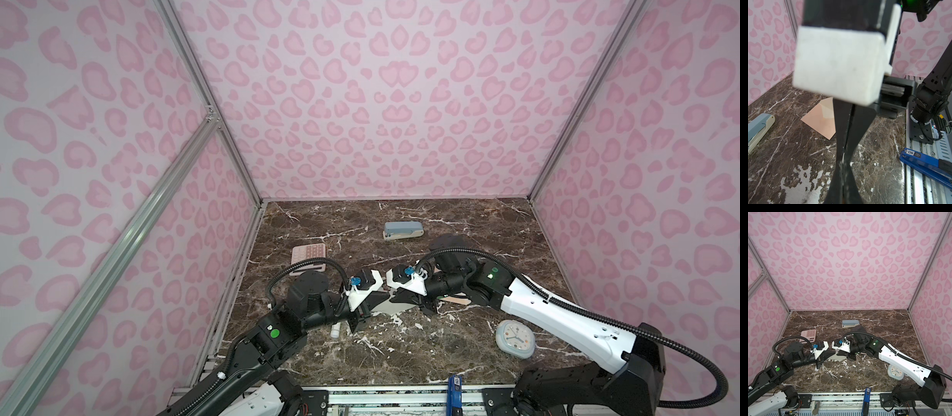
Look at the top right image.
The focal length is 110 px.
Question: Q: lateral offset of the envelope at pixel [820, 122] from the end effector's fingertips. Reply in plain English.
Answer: The side offset from the fingertips to the envelope at pixel [820, 122] works out to 0.085 m left.

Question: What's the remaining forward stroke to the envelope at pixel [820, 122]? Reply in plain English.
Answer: For the fingertips to be even with the envelope at pixel [820, 122], the arm must advance 0.325 m.

